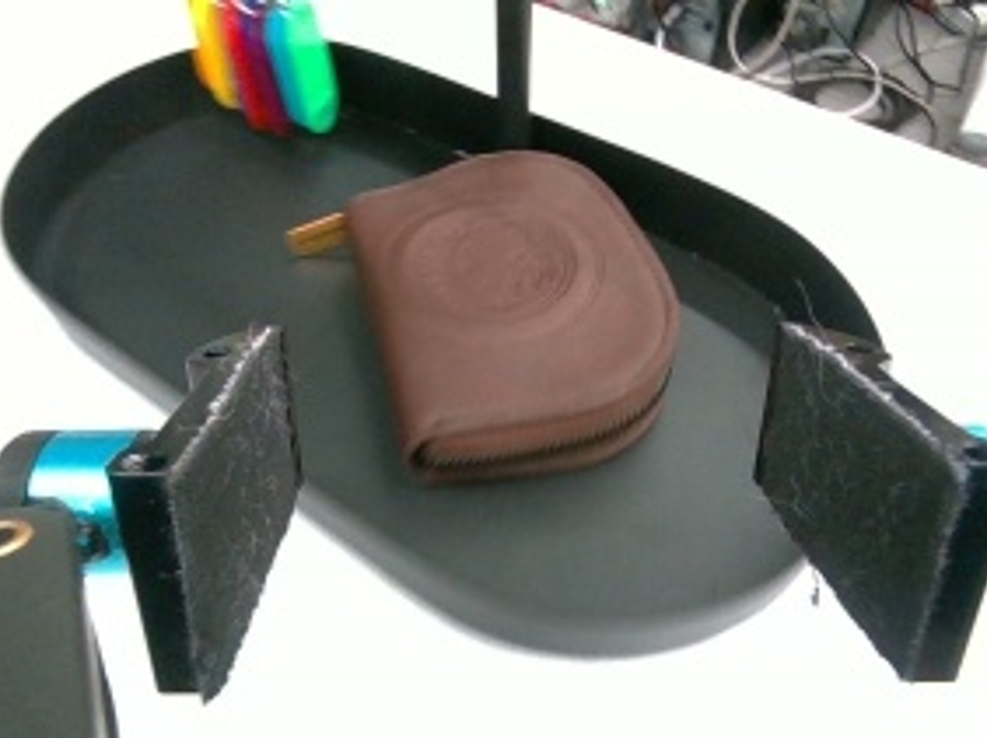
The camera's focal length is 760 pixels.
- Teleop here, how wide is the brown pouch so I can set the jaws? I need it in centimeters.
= 8.2
